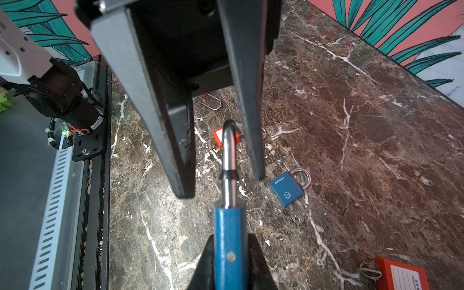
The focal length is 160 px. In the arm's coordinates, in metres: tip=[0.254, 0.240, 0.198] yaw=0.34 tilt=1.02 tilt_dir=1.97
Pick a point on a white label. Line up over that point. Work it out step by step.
White label: pixel (406, 281)
Going straight down, the gripper lands at: (228, 242)
Error right in the picture ≈ 0.208 m
Error up in the picture ≈ -0.032 m
Picture right, in the arm's axes = (cos(yaw), sin(yaw)) = (cos(0.34), sin(0.34)) = (0.943, 0.333)
Picture up, in the arm's axes = (-sin(yaw), cos(yaw)) = (-0.333, 0.943)
Move = error right × picture right + error up × picture up = 0.208 × (0.943, 0.333) + (-0.032) × (-0.333, 0.943) = (0.207, 0.039) m
Target = tip + move = (0.254, 0.240) + (0.207, 0.039) = (0.461, 0.279) m
Length of the move = √(0.207² + 0.039²) = 0.211 m
Lined up already (within 0.02 m)? 0.211 ≥ 0.02, so no
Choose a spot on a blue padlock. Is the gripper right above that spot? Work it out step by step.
Blue padlock: pixel (286, 187)
Going straight down, the gripper lands at: (228, 242)
Error right in the picture ≈ 0.082 m
Error up in the picture ≈ 0.085 m
Picture right, in the arm's axes = (cos(yaw), sin(yaw)) = (cos(0.34), sin(0.34)) = (0.943, 0.333)
Picture up, in the arm's axes = (-sin(yaw), cos(yaw)) = (-0.333, 0.943)
Move = error right × picture right + error up × picture up = 0.082 × (0.943, 0.333) + 0.085 × (-0.333, 0.943) = (0.049, 0.107) m
Target = tip + move = (0.254, 0.240) + (0.049, 0.107) = (0.303, 0.347) m
Length of the move = √(0.049² + 0.107²) = 0.118 m
Lined up (within 0.02 m)? 0.118 ≥ 0.02, so no
